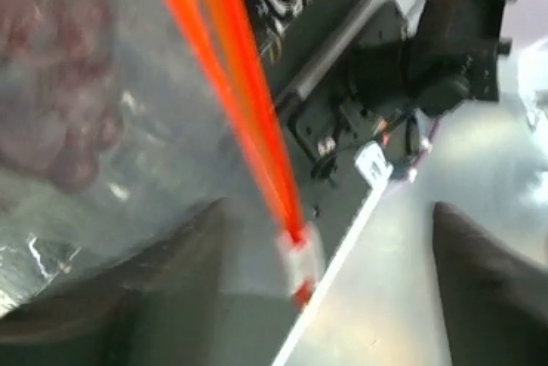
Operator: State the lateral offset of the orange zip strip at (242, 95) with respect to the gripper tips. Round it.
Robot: left by 2 cm
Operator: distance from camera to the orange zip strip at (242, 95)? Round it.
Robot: 14 cm
